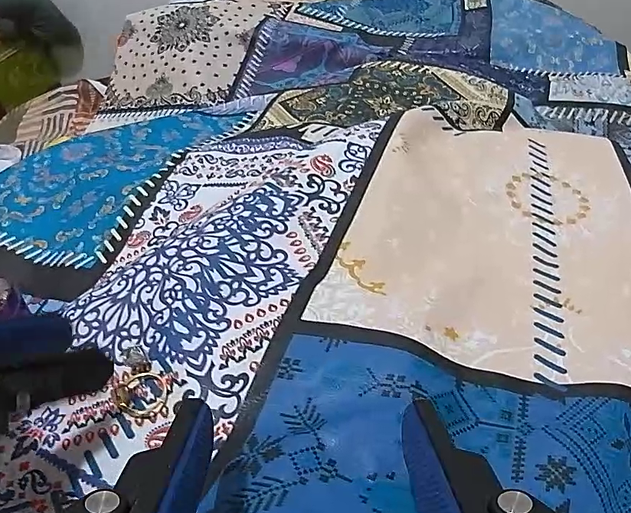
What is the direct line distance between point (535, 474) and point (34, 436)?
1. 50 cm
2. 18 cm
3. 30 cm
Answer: 2
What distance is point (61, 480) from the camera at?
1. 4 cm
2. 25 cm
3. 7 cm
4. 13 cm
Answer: 4
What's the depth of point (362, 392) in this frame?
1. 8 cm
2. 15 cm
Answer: 2
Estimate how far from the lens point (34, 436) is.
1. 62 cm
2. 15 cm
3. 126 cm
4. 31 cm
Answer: 2
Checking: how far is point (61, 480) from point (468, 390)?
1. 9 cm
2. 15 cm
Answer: 2
